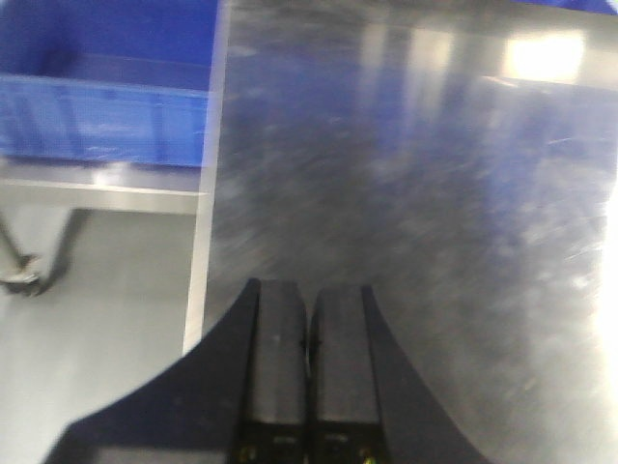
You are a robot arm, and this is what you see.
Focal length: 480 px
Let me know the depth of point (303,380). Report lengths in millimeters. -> 86 millimeters
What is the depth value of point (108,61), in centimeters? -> 100.6 centimeters
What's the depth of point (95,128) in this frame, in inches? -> 30.2 inches
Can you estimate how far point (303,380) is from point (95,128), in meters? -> 0.774 meters
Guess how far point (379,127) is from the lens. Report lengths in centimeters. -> 34.3 centimeters
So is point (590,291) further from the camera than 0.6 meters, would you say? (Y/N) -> N
